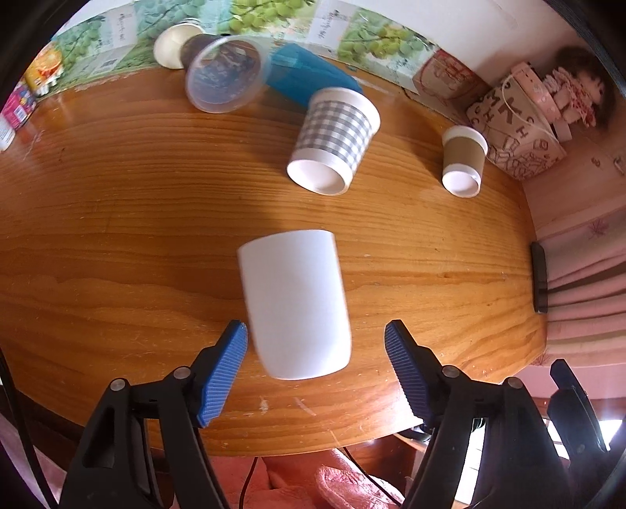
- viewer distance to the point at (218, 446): 14 centimetres
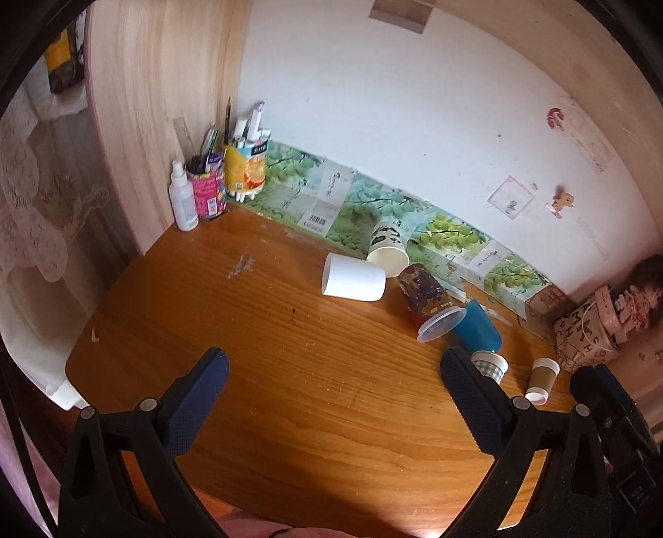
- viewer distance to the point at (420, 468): 27 centimetres
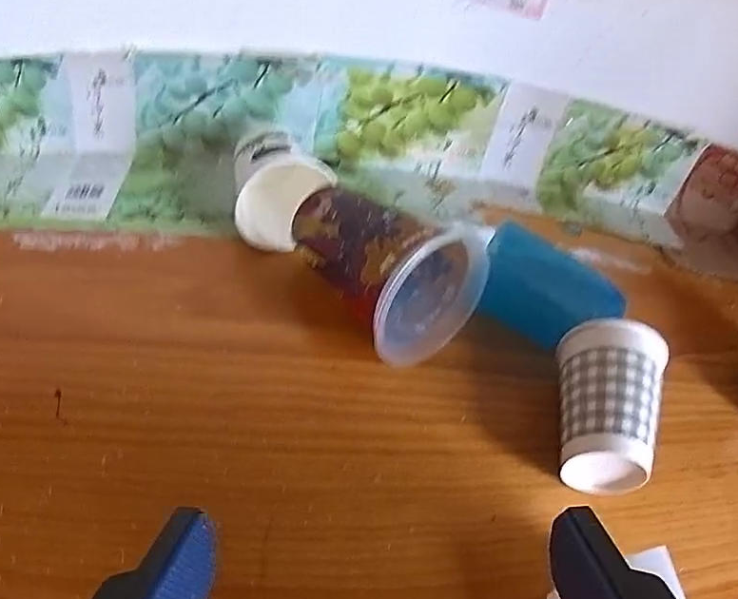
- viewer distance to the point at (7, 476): 26 centimetres
